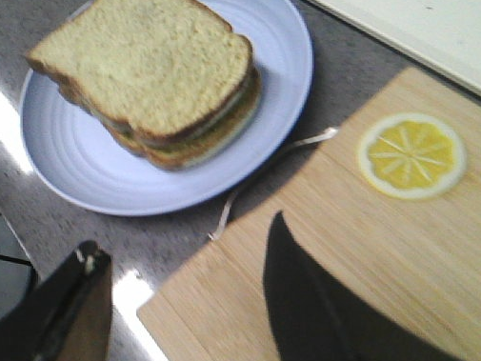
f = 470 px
The lemon: still ahead of the fingertips after they advance 7 centimeters in the direction they face?
[A] No [B] Yes
-> B
For alignment with the lemon, would you move the gripper left or right?
[A] left [B] right
-> B
